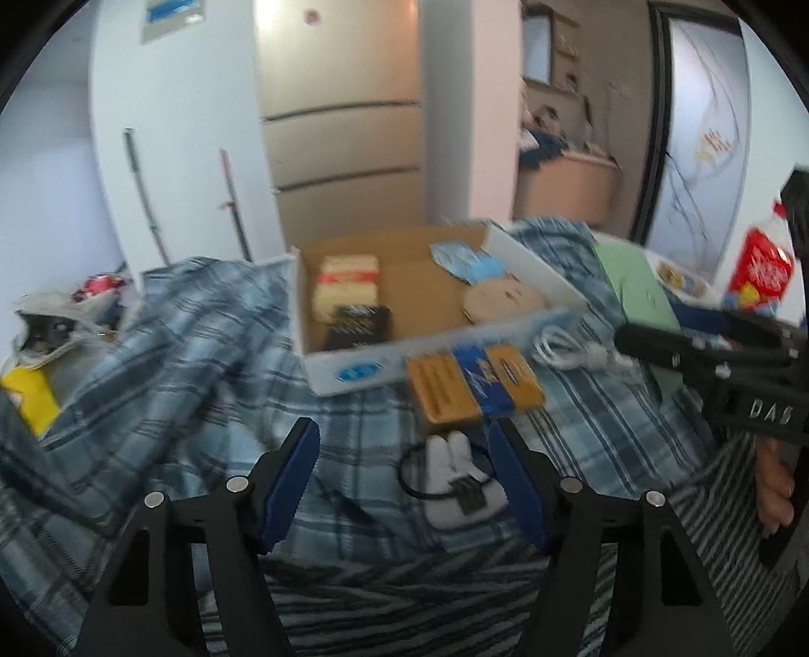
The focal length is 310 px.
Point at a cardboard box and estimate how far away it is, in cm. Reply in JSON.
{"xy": [422, 297], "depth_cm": 30.6}
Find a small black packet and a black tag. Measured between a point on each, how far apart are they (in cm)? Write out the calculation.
Small black packet: pixel (358, 325), depth: about 23.9 cm
Black tag: pixel (467, 489), depth: about 13.7 cm
Gap in the image plane: about 10.8 cm
Depth gap = 23.9 - 13.7 = 10.2 cm
Total distance = sqrt(gap in the image plane^2 + depth gap^2) = sqrt(10.8^2 + 10.2^2) = 14.9 cm
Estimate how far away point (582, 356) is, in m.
0.217
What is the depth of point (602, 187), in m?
1.360
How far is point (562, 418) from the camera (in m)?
0.196
